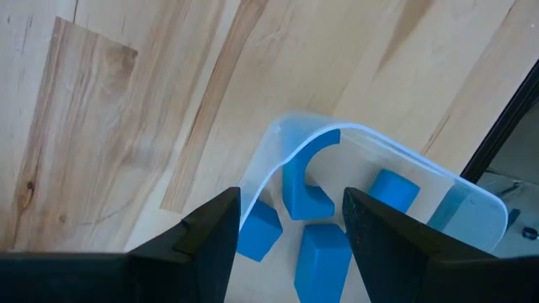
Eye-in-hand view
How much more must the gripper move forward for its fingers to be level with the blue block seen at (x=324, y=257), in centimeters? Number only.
6.3
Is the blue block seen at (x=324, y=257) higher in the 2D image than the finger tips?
no
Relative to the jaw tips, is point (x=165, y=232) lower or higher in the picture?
lower
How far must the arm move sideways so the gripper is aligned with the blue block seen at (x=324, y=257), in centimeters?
right by 2.8
